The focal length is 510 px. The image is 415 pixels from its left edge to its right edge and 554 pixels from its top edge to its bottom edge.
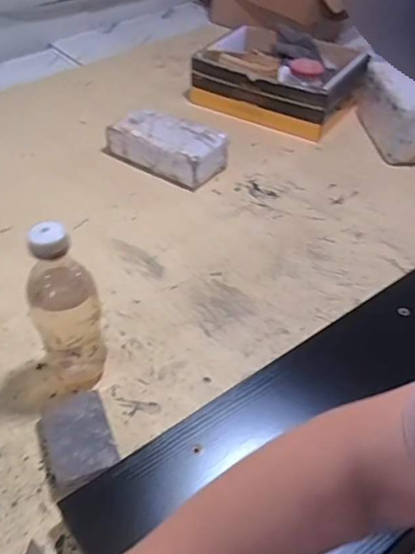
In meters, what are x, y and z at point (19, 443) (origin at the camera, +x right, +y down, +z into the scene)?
(-0.212, 0.187, 0.549)

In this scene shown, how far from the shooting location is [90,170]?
1034 millimetres

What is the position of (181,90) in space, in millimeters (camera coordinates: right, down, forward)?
(-65, -436, 1260)

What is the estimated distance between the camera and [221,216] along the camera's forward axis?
89.6cm

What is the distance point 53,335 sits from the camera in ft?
1.753

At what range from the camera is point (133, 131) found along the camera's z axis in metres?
0.990

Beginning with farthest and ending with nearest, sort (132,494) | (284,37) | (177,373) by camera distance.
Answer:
(284,37) > (177,373) > (132,494)

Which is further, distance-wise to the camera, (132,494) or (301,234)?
(301,234)

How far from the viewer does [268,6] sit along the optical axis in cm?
162.9

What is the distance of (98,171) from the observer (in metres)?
1.026

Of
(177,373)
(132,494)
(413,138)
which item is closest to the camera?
(132,494)

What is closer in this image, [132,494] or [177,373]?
[132,494]

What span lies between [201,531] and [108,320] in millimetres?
423

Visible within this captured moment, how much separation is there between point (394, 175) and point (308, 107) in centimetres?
22.3

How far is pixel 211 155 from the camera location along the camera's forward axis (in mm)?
944

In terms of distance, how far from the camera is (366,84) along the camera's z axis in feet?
3.909

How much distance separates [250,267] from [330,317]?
145mm

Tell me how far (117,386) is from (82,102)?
2.771 feet

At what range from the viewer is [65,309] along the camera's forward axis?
0.530 meters

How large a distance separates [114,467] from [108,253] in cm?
38.3

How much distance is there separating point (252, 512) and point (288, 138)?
2.997ft

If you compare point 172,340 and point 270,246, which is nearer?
point 172,340

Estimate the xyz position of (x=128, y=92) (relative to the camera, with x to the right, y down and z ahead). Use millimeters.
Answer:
(-206, -468, 1351)
